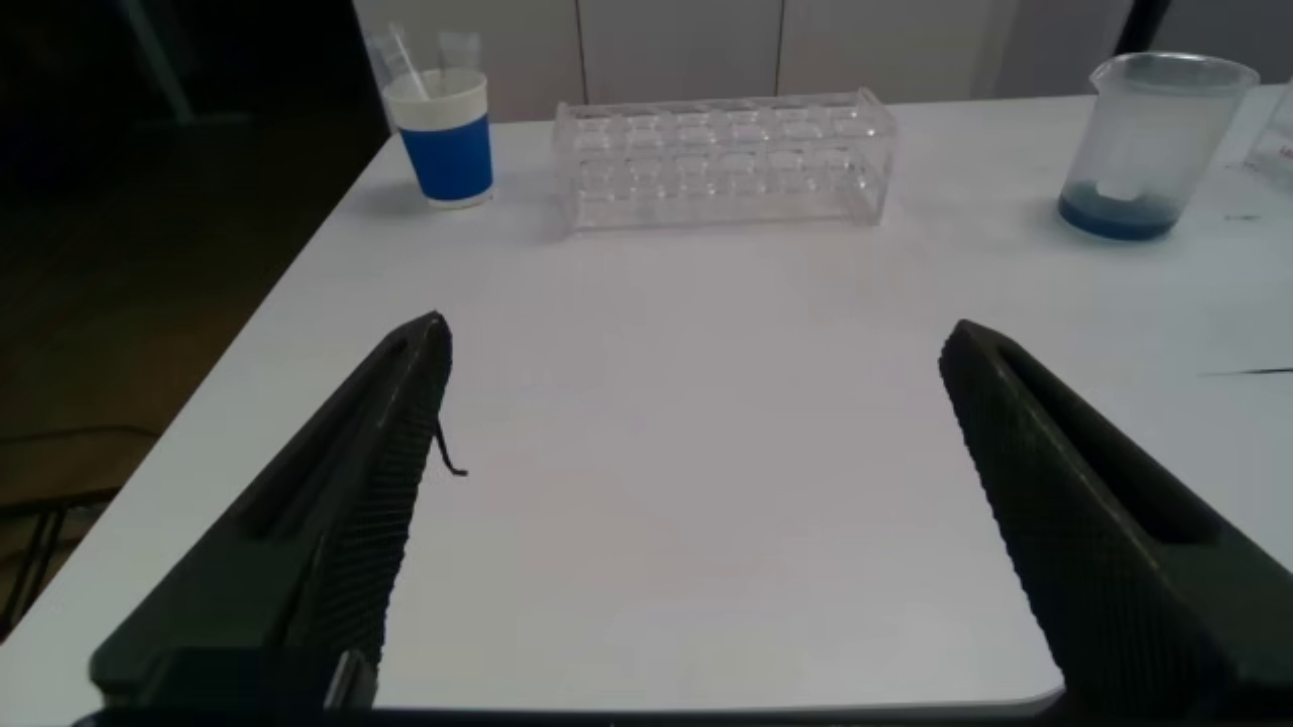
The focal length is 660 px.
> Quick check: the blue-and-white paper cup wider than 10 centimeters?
No.
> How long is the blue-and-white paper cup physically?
Roughly 10.4 centimeters.
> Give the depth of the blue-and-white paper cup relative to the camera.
Roughly 48.3 centimeters.
